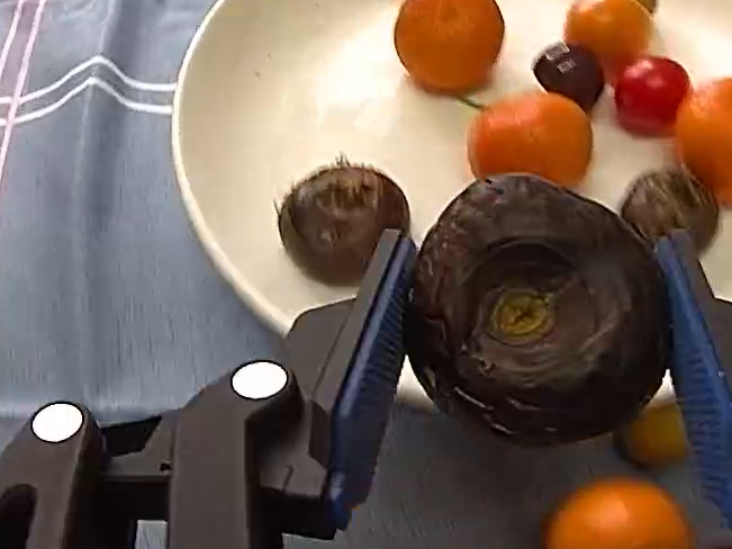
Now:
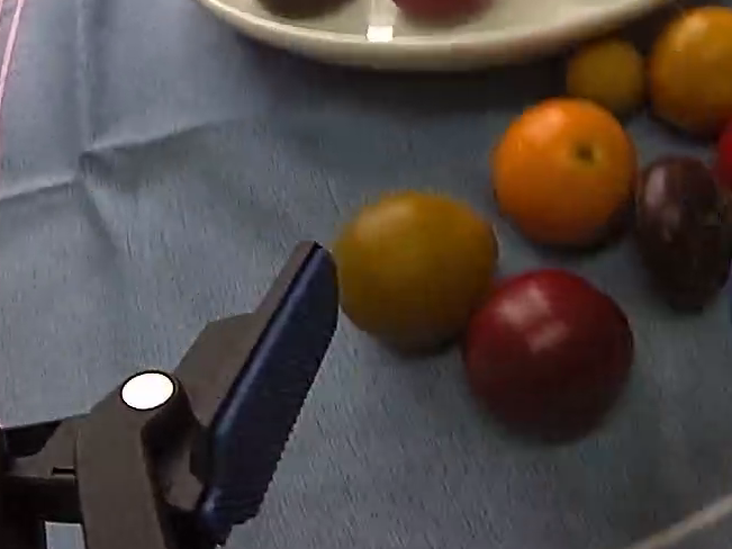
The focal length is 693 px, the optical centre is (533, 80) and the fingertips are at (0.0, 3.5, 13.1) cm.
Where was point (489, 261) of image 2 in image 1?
out of view
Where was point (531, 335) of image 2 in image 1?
out of view
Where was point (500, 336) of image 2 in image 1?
out of view
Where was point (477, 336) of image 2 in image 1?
out of view
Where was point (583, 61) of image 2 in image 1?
[647, 414]
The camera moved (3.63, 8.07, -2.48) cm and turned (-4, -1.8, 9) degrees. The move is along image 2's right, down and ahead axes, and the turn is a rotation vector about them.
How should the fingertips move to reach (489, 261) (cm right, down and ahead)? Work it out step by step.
Match in image 1: out of view, so can't triangulate
Depth by eye ~ 16.3 cm
Right of the camera ~ -1.1 cm
Down from the camera ~ 4.4 cm
Offset = (right, down, depth) - fingertips = (-1.1, 4.4, 16.3) - (0.0, 3.5, 13.1) = (-1.1, 0.9, 3.2) cm
Is that point where the fingertips would close? no
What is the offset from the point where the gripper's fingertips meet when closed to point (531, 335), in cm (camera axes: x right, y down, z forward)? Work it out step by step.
Match in image 1: out of view, so can't triangulate
Depth by eye ~ 13.8 cm
Right of the camera ~ 0.0 cm
Down from the camera ~ 5.3 cm
Offset = (right, down, depth) - fingertips = (0.0, 5.3, 13.8) - (0.0, 3.5, 13.1) = (0.0, 1.8, 0.7) cm
Is that point where the fingertips would close? no
